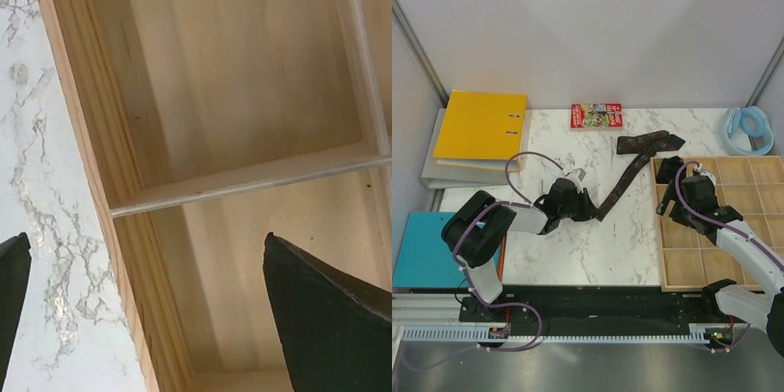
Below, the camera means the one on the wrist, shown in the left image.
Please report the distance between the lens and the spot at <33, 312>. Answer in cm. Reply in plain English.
Looking through the camera, the spot at <33, 312> is about 26.6 centimetres away.
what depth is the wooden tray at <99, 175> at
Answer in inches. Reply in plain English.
From the viewpoint of this photo, the wooden tray at <99, 175> is 7.0 inches away.
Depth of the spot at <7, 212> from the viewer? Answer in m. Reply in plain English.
The spot at <7, 212> lies at roughly 0.253 metres from the camera.
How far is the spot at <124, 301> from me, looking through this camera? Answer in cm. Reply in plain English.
The spot at <124, 301> sits 19.0 centimetres from the camera.
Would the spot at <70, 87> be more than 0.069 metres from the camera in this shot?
Yes.
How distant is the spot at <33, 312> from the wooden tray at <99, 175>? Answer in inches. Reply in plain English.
The straight-line distance between the wooden tray at <99, 175> and the spot at <33, 312> is 5.4 inches.
